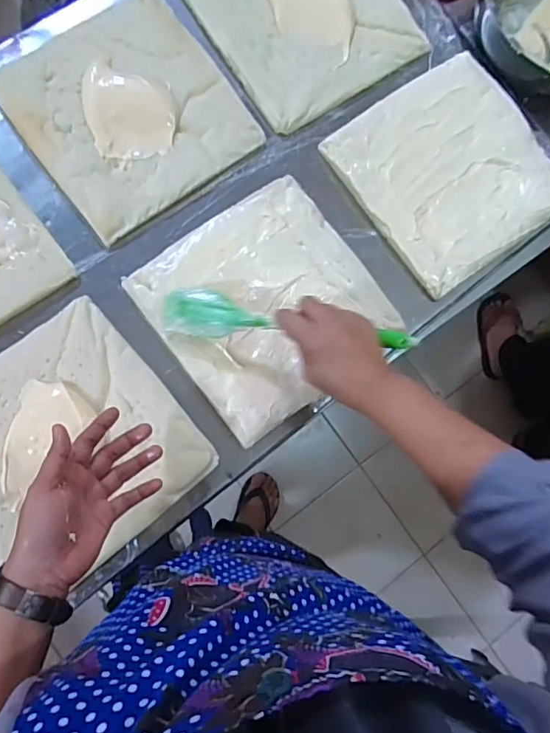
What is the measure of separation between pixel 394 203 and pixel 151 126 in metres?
0.320

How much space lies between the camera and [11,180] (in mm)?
609

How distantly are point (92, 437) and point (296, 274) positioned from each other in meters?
0.315

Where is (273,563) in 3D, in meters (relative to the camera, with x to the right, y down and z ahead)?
(-0.002, 0.175, 0.446)

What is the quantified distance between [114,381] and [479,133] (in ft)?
1.896

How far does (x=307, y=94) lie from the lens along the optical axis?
2.280 ft

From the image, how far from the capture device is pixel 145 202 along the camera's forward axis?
0.629 meters

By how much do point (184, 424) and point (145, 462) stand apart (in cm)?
10.6

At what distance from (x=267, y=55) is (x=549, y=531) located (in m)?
0.656

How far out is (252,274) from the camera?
0.632 metres

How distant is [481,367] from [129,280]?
1.263 meters

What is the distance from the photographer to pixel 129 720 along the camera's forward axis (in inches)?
8.48

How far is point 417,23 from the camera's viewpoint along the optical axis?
741 millimetres

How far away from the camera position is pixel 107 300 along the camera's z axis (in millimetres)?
614

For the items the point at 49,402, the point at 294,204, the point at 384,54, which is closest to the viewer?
the point at 49,402

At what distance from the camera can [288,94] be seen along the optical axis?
2.268 feet

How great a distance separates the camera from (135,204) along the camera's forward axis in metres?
0.625

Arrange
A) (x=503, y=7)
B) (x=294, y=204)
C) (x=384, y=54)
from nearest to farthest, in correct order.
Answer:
(x=294, y=204)
(x=384, y=54)
(x=503, y=7)

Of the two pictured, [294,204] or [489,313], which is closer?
[294,204]

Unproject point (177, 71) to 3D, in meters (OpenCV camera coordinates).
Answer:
(-0.125, -0.370, 0.661)

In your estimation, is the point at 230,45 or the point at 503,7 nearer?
the point at 230,45

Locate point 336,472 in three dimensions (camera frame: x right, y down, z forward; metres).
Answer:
(0.170, 0.301, 1.448)

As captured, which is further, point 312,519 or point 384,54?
point 312,519
